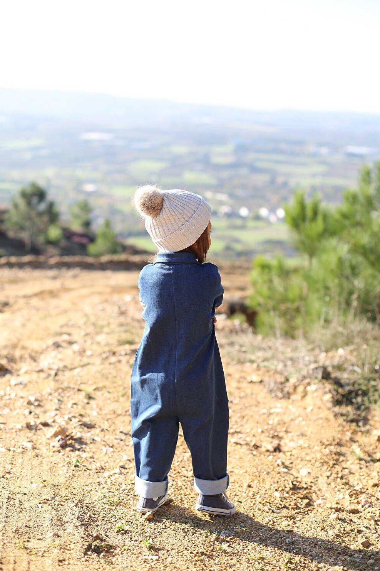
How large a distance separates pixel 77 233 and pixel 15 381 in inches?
950

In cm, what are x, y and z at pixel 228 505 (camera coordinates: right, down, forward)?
(18, 105, 241)

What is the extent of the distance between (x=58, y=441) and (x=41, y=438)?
4.5 inches

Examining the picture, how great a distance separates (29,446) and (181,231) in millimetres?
1576

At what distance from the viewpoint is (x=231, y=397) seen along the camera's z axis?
3881mm

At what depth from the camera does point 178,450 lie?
10.3 ft

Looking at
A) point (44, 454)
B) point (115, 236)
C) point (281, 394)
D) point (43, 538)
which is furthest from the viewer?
point (115, 236)

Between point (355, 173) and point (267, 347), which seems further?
point (355, 173)

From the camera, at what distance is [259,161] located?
79.2 metres

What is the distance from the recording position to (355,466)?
3.04 meters

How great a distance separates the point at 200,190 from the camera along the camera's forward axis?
55181mm

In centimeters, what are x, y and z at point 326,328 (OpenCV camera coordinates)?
(135, 42, 495)

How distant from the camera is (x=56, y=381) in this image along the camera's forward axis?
3.87 meters

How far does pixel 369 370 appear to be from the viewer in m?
3.87

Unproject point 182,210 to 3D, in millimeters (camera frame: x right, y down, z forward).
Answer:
(-31, -315, 2090)

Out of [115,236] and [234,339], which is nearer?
[234,339]

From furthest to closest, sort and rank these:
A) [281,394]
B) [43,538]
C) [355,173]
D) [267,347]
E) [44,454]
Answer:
[355,173], [267,347], [281,394], [44,454], [43,538]

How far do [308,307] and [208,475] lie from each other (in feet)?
13.0

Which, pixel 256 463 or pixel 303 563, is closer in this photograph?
pixel 303 563

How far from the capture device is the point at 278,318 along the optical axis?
621 cm

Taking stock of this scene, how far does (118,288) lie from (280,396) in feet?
15.4

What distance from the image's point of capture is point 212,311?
86.9 inches

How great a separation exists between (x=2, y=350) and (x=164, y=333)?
2.84 metres
